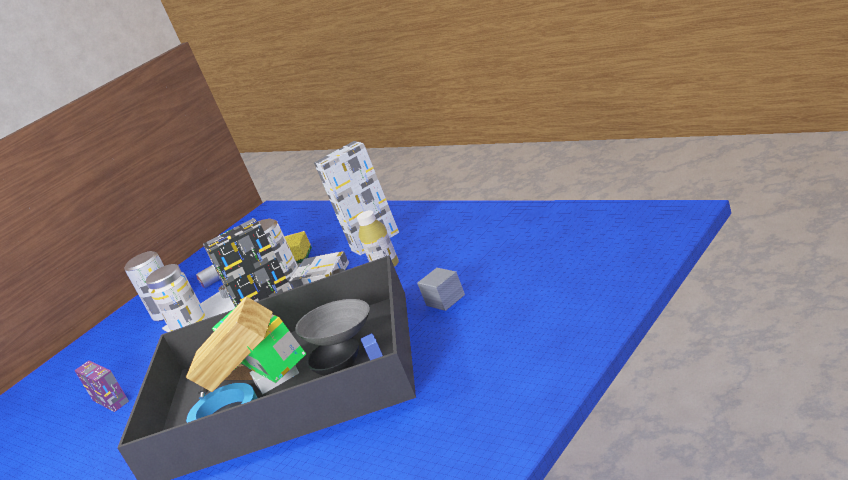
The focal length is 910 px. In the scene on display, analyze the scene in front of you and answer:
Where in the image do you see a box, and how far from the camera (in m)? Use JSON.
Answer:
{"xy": [246, 263], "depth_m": 1.491}

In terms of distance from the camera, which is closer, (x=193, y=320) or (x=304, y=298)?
(x=304, y=298)

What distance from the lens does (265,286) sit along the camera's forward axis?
59.65 inches

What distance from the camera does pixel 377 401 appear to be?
1214 mm

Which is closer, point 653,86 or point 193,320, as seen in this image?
point 193,320

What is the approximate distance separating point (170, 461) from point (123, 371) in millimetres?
411

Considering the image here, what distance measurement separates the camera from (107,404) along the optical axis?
58.03 inches

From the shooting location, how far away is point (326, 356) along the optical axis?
1.368 metres

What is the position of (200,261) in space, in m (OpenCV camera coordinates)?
(-0.477, 0.046, 1.934)

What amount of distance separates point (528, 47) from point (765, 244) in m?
1.478

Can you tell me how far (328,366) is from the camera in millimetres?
1353

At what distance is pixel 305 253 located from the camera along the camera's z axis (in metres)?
1.740

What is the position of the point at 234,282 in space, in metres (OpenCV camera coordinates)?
(-0.311, 0.070, 1.490)

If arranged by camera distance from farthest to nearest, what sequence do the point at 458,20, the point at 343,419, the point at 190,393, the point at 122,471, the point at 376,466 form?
1. the point at 458,20
2. the point at 190,393
3. the point at 122,471
4. the point at 343,419
5. the point at 376,466

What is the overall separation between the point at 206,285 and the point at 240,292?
0.311m

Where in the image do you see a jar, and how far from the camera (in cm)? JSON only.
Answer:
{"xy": [174, 297], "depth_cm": 158.0}

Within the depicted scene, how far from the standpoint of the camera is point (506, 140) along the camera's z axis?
4144 mm

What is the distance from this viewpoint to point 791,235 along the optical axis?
8.834 feet

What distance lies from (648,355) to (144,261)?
53.84 inches
